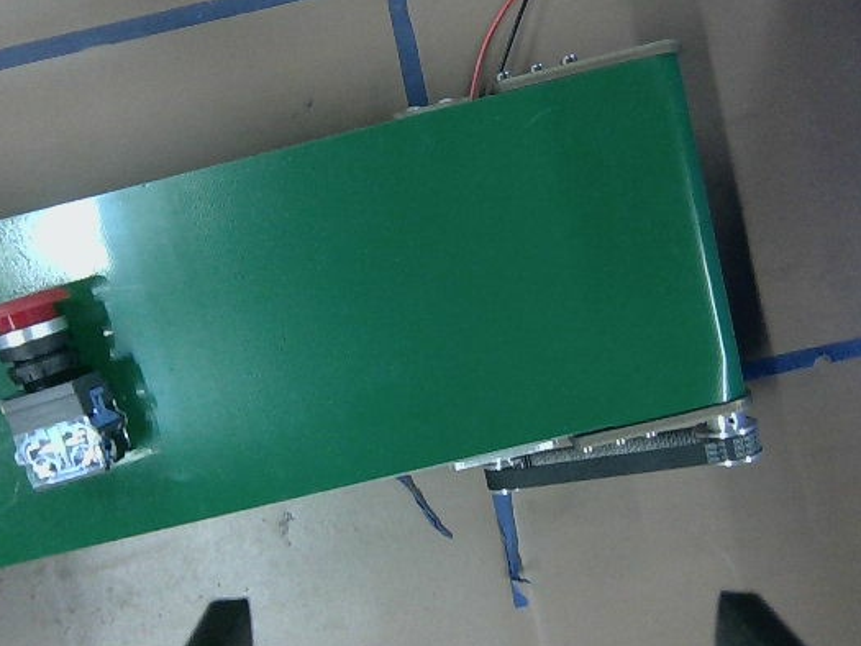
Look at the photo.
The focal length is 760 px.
How does the arm need to move the fingertips, in the gripper frame, to reach the red cap, in centimeters?
Answer:
18.4 centimeters to the left / 4.9 centimeters up / 16.9 centimeters forward.
